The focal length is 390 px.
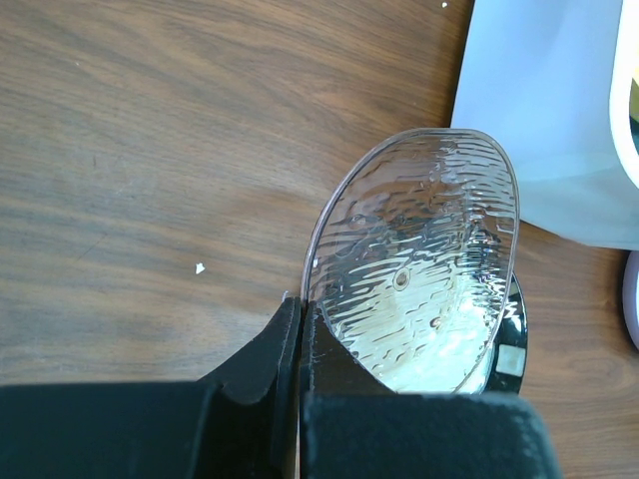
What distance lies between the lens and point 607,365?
46.3 centimetres

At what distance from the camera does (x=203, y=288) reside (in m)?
0.27

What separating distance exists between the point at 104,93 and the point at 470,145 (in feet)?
0.73

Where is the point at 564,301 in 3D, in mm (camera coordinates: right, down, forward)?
(266, 66, 429)

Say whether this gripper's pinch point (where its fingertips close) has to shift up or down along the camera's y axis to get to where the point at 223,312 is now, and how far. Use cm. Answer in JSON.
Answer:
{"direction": "down", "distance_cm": 2.5}

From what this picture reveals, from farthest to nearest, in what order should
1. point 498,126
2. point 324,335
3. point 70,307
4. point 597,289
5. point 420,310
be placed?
point 597,289 → point 498,126 → point 70,307 → point 420,310 → point 324,335

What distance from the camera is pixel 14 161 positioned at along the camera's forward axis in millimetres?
223

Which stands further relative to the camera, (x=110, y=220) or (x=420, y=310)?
(x=110, y=220)

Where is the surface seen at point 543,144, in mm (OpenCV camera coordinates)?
(134, -61, 238)

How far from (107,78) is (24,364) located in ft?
0.59

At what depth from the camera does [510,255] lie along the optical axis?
211 mm

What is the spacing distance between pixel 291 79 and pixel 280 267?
14.3 centimetres

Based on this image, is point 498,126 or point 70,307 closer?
point 70,307

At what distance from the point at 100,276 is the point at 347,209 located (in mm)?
180

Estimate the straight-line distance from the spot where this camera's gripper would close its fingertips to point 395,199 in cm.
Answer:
5.9

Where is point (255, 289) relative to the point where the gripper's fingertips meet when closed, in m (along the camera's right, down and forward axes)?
(-0.043, 0.010, 0.134)

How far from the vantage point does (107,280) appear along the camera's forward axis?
0.24m

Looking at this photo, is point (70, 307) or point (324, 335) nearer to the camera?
point (324, 335)

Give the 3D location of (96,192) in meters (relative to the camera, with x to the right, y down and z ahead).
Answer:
(-0.143, -0.032, 0.240)

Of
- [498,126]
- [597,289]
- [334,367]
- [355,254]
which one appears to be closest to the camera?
[334,367]

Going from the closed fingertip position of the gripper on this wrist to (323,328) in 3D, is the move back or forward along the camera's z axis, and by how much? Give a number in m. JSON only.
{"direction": "back", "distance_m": 0.039}

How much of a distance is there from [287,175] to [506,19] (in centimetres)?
20.6

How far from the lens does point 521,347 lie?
362mm

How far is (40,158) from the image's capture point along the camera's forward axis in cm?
22.8

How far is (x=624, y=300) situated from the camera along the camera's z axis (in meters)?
0.46

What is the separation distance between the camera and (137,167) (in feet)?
0.82

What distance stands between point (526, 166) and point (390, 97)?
0.13 metres
